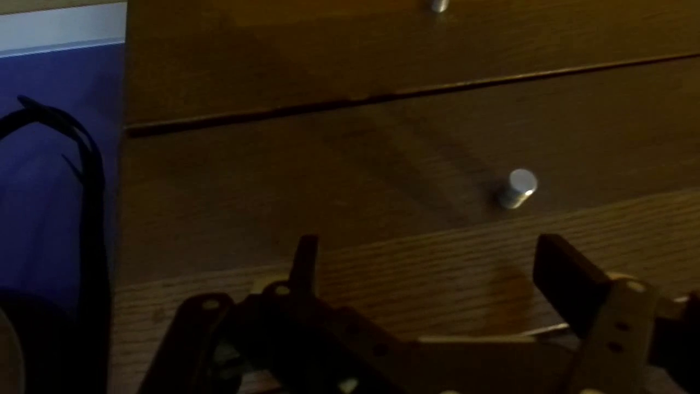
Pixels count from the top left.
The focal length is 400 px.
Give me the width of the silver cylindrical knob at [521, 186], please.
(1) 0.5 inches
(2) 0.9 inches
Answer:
1
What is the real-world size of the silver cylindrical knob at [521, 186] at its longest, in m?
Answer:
0.019 meters
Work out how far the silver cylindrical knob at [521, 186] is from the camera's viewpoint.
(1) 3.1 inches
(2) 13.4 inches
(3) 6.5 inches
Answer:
3
